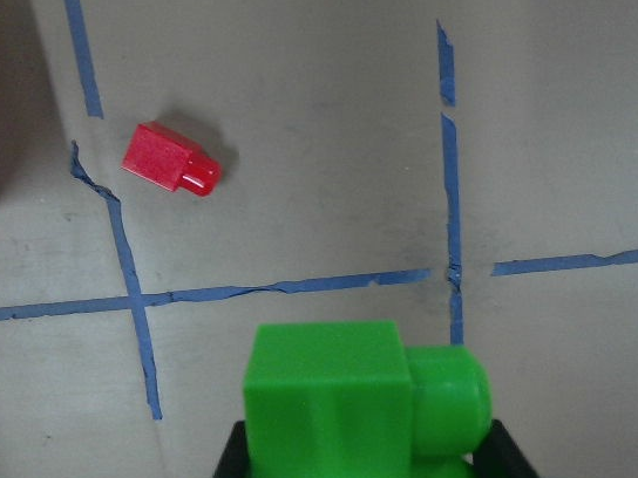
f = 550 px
Along the camera's viewing axis, the spot at pixel (199, 204) is 390 millimeters out.
The direct distance between the spot at pixel (513, 347) and the spot at pixel (189, 330) works out to 249 millimeters.
In camera coordinates, the spot at pixel (537, 88) has a depth of 368 millimeters.
Taking depth into account, the spot at pixel (88, 211) and the spot at pixel (81, 405) are 160 millimeters apart.
Straight-line distance, the spot at pixel (537, 88) to the spot at pixel (199, 204): 246 millimeters.
